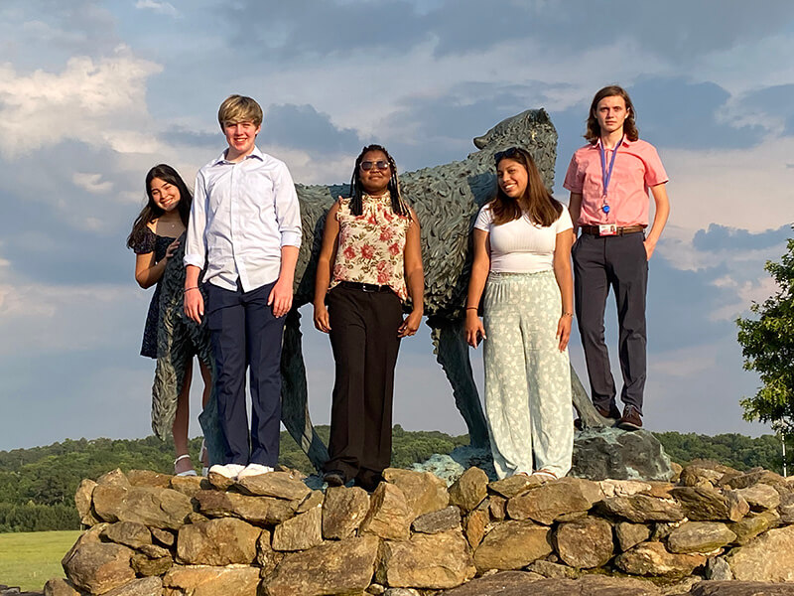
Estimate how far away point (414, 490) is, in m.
5.316
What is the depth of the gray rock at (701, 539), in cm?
519.5
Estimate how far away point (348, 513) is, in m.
5.113
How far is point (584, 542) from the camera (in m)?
5.203
